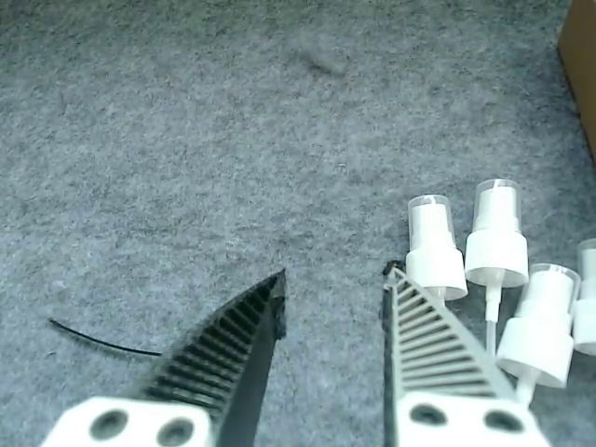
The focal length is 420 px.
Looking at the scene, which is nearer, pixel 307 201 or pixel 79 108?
pixel 307 201

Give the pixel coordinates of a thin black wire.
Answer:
(103,343)

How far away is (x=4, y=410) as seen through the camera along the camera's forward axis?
190mm

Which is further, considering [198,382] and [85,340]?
[85,340]

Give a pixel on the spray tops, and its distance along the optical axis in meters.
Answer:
(495, 237), 0.164 meters

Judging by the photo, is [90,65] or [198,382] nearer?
[198,382]

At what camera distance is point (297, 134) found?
223 millimetres

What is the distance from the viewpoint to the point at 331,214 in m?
0.200

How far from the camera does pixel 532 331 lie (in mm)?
150

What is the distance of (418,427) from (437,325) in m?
0.034

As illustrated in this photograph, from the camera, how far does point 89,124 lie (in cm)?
25.3

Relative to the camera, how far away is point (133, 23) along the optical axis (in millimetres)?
284

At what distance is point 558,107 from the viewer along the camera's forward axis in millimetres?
202

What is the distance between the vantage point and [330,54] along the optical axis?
241 mm

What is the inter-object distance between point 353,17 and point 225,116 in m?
0.097

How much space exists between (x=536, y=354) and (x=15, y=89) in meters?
0.328

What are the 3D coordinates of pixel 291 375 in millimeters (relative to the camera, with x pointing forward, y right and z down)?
(174, -3, 63)

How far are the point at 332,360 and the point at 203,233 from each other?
88mm

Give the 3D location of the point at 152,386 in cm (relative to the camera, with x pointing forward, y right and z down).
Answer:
(8.3, -2.8, 3.2)
